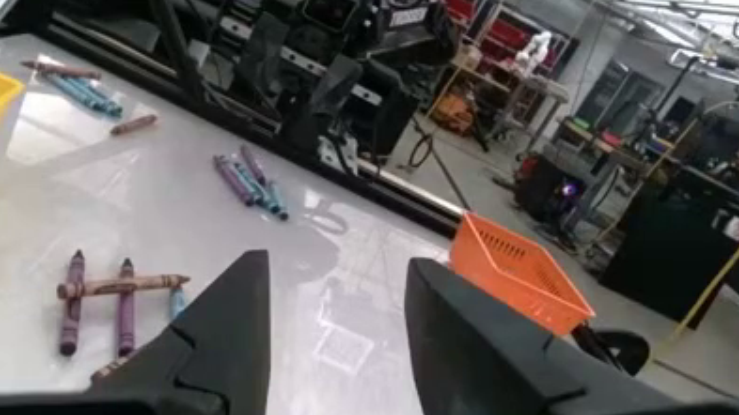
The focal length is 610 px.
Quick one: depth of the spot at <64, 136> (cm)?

45.6 cm

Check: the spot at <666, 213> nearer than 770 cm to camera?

yep

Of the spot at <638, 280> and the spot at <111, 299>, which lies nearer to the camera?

the spot at <111, 299>

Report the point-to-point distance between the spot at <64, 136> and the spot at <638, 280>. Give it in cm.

333.1 cm

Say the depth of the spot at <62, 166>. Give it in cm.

41.2 cm

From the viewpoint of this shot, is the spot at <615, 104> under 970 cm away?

yep

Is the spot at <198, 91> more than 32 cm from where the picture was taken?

yep

